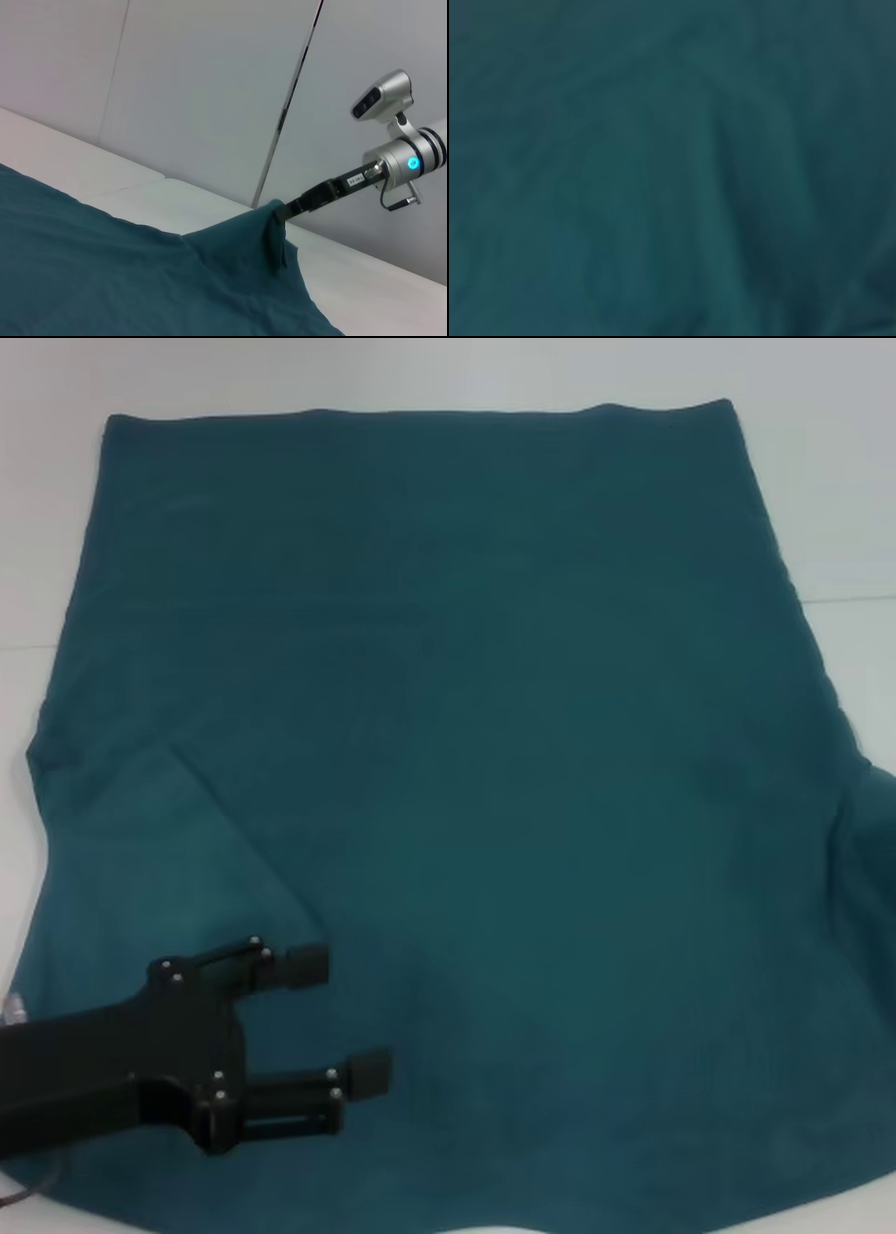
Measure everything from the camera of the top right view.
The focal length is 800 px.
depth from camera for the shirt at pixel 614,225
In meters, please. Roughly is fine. 0.43 meters.
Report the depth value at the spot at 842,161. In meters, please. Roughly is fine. 0.39 meters.
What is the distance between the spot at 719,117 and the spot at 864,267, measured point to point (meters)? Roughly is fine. 0.15 meters.
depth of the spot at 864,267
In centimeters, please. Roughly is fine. 34 centimeters.
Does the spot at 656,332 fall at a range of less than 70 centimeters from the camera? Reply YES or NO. YES.
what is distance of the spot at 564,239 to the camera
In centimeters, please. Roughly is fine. 45 centimeters.
